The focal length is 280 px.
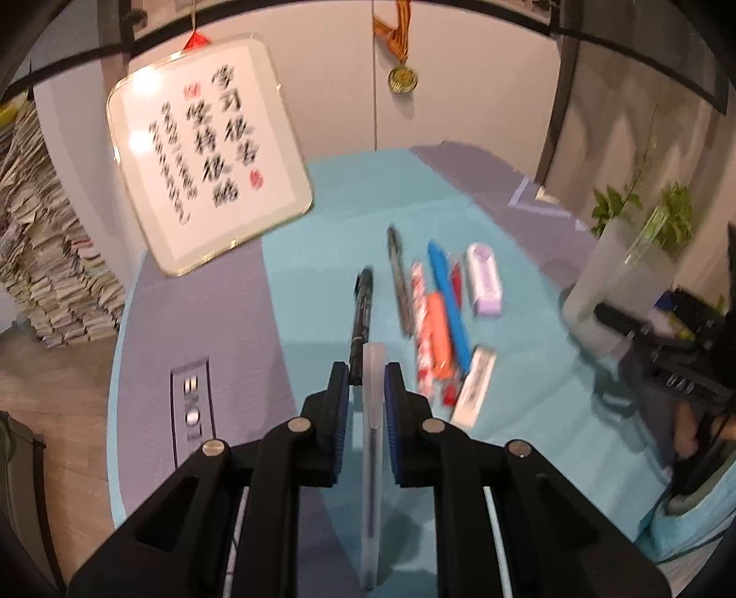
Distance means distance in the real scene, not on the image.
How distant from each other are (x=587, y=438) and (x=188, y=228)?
0.397 meters

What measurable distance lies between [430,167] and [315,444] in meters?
0.407

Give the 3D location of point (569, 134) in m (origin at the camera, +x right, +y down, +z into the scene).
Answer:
(0.628, -0.521, 0.602)

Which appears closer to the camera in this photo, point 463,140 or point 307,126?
point 307,126

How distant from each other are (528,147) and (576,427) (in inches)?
32.17

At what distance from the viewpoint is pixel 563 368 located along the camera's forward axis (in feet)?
0.589

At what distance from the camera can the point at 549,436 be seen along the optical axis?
5.82 inches

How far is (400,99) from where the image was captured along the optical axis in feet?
1.660

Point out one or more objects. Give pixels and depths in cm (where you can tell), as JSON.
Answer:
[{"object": "clear pen", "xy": [371, 460]}, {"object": "table", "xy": [322, 221], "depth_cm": 29.6}]

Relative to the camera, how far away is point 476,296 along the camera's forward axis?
213 millimetres

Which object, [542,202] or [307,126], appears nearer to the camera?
[542,202]

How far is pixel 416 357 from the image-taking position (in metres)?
0.191

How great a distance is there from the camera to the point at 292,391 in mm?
179

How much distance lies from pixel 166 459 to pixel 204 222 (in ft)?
0.732

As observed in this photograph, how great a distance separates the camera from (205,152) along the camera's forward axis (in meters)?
0.222

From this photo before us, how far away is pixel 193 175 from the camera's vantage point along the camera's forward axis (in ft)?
0.737

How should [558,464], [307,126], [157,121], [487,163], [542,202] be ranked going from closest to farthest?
[558,464] < [157,121] < [542,202] < [487,163] < [307,126]

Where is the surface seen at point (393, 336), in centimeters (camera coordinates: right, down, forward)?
(1.8, 2.6, 20.6)
